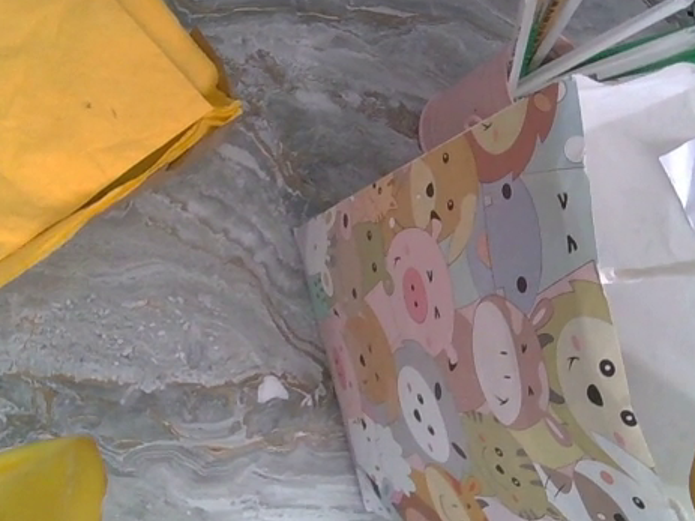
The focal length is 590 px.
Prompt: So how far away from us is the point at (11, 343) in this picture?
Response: 35.1 cm

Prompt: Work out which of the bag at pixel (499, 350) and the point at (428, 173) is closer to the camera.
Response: the bag at pixel (499, 350)

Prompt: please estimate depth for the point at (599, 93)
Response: 20.0 cm

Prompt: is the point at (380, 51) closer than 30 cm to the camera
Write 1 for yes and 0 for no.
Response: 0

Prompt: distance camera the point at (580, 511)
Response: 22.1 cm

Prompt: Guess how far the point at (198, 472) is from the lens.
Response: 38.1 cm

